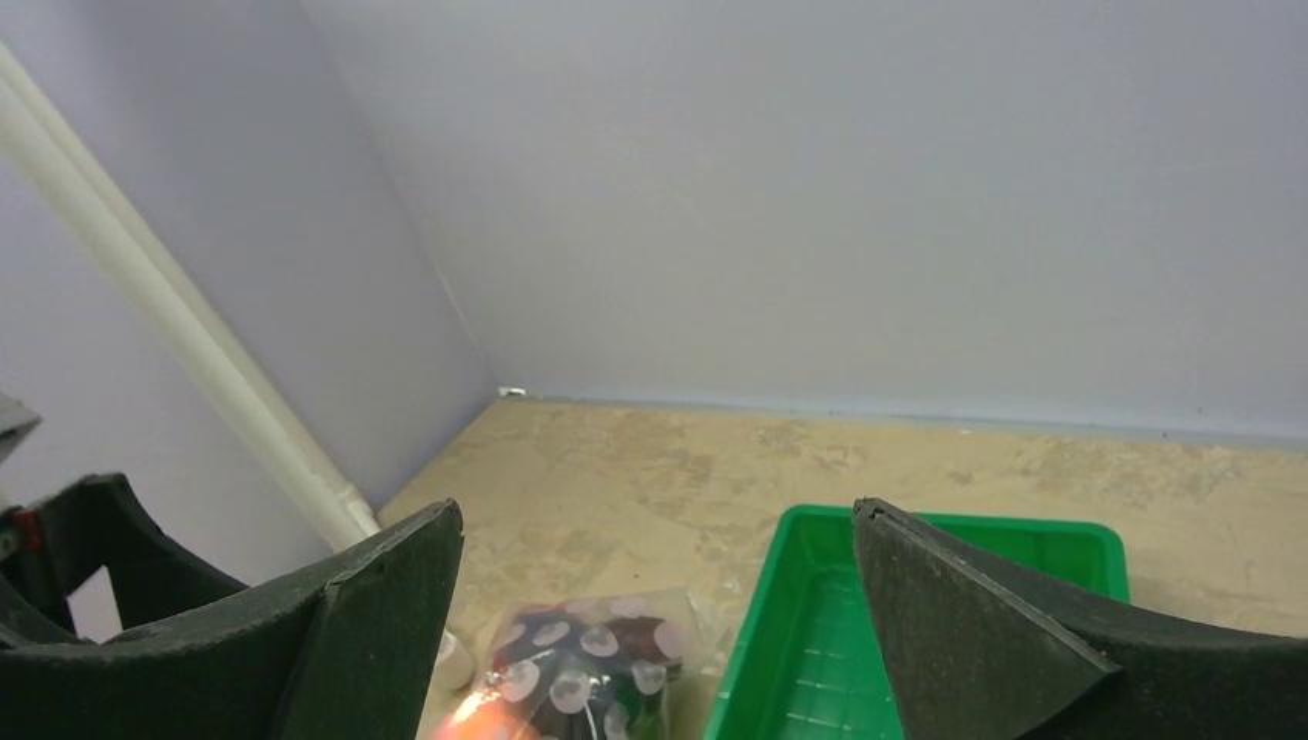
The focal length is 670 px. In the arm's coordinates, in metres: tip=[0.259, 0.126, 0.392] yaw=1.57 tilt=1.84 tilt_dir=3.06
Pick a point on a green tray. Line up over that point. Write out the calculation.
Green tray: pixel (805, 689)
Spot straight below the gripper: below the picture
Gap right in the picture: about -0.009 m
Gap up in the picture: about 0.201 m
Picture right, in the arm's axes = (cos(yaw), sin(yaw)) = (cos(1.57), sin(1.57)) = (0.001, 1.000)
Picture up, in the arm's axes = (-sin(yaw), cos(yaw)) = (-1.000, 0.001)
Move = gap right * picture right + gap up * picture up = -0.009 * (0.001, 1.000) + 0.201 * (-1.000, 0.001) = (-0.201, -0.009) m
Target = tip + move = (0.259, 0.126) + (-0.201, -0.009) = (0.058, 0.117) m
Distance to move = sqrt((-0.201)^2 + (-0.009)^2) = 0.201 m
Lined up before the move (within 0.02 m)? 0.201 >= 0.02, so no
